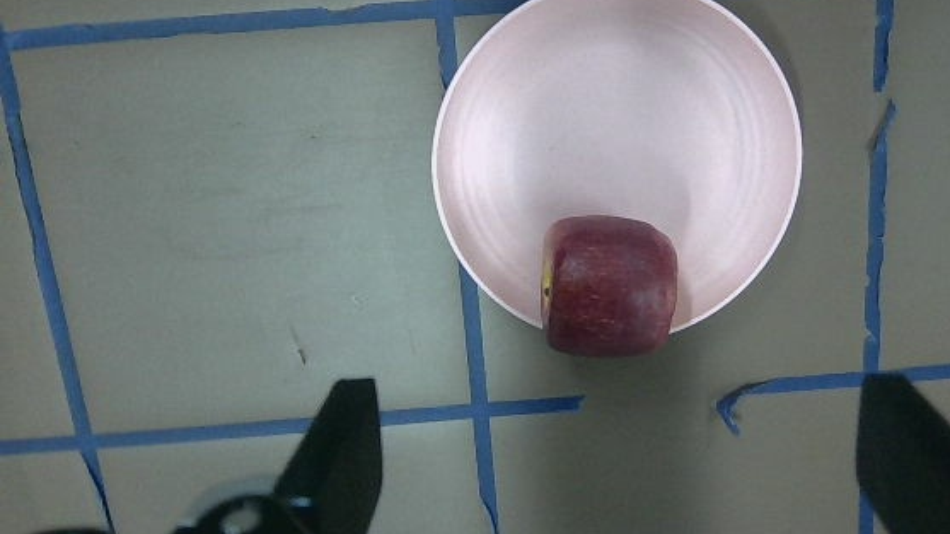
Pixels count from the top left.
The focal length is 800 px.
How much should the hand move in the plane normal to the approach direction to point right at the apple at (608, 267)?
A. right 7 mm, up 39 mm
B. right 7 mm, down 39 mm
B

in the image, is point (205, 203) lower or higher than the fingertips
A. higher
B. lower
A

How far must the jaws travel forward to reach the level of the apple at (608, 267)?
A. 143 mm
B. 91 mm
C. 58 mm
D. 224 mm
D

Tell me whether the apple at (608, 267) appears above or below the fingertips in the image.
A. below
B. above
B

